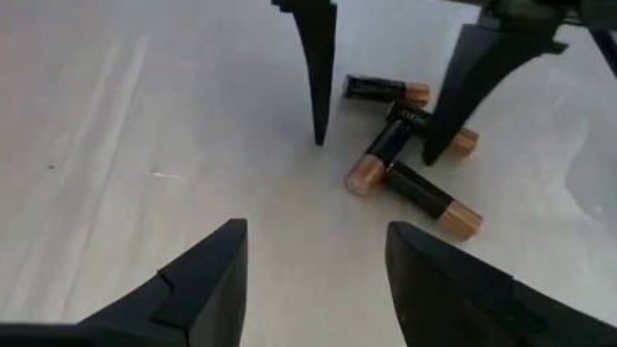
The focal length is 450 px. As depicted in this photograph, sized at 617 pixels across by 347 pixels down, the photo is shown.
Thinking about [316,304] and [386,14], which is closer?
[316,304]

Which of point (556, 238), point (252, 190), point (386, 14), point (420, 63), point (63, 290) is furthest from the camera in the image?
point (386, 14)

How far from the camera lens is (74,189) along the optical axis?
0.193 metres

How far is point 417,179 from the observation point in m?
0.224

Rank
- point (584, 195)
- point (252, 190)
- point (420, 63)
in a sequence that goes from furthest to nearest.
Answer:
point (420, 63)
point (584, 195)
point (252, 190)

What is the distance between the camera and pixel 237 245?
0.297 ft

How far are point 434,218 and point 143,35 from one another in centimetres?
19.4

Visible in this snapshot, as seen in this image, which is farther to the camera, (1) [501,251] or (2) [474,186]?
(2) [474,186]

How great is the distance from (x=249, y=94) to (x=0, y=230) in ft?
0.456

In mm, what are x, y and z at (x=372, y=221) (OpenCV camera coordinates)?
(30, 23, 220)

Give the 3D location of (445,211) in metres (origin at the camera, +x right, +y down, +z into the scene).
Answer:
(0.063, 0.018, 0.219)

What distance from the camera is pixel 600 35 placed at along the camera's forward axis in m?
0.369

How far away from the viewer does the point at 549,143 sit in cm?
28.1

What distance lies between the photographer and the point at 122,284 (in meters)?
0.175

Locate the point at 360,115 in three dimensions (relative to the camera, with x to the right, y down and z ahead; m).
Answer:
(0.029, -0.033, 0.260)

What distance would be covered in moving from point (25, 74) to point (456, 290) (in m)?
0.240

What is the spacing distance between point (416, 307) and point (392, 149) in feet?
0.496

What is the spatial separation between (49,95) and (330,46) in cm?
14.5

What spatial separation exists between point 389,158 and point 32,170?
16.9 centimetres

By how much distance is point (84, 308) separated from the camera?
0.166m

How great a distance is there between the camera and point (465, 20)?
1.125ft

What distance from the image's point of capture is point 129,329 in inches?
2.27
